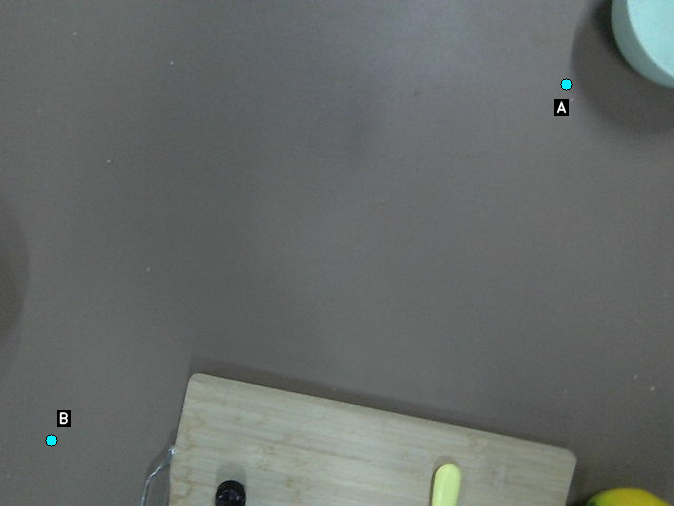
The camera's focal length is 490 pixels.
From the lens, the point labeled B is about 40.3 centimeters away.
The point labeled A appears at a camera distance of 40.5 centimeters.
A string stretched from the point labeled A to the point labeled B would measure 52.0 centimeters.
